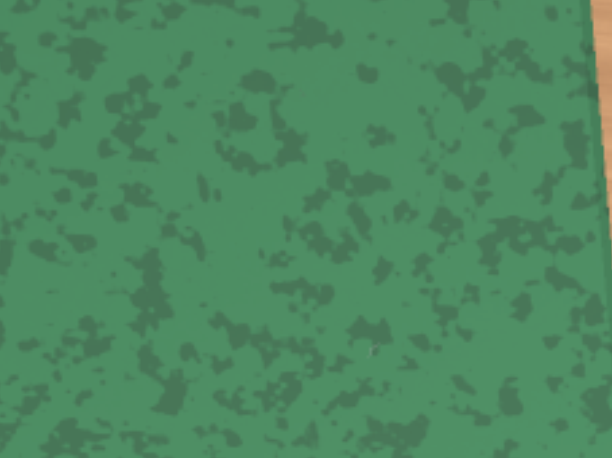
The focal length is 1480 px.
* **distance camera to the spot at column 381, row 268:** 0.145 m
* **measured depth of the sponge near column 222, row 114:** 0.141 m
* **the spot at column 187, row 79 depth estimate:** 0.140 m
